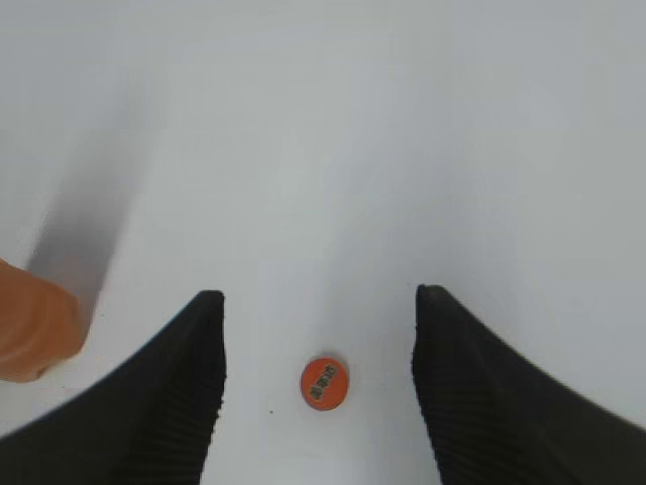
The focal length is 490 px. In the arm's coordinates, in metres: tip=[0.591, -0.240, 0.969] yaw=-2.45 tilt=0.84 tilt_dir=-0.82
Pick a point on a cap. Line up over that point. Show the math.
Cap: pixel (323, 382)
Going straight down, the gripper lands at: (334, 395)
Gap right in the picture ≈ -0.007 m
Gap up in the picture ≈ 0.007 m
Picture right, in the arm's axes = (cos(yaw), sin(yaw)) = (cos(-2.45), sin(-2.45)) = (-0.770, -0.638)
Picture up, in the arm's axes = (-sin(yaw), cos(yaw)) = (0.638, -0.770)
Move = gap right × picture right + gap up × picture up = -0.007 × (-0.770, -0.638) + 0.007 × (0.638, -0.770) = (0.010, -0.001) m
Goal = tip + move = (0.591, -0.240) + (0.010, -0.001) = (0.601, -0.241) m
Distance to move = √(0.010² + (-0.001)²) = 0.010 m
Already lined up (within 0.02 m)? 0.010 < 0.02, so yes
